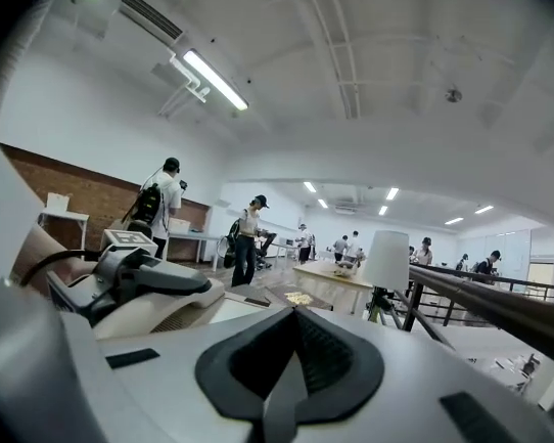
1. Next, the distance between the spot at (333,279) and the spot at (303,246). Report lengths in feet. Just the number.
11.6
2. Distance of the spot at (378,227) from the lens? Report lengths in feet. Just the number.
16.1
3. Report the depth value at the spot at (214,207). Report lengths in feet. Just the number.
12.4
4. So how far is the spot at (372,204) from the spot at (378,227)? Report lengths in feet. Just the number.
3.0
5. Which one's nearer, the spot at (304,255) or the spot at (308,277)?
spot at (308,277)
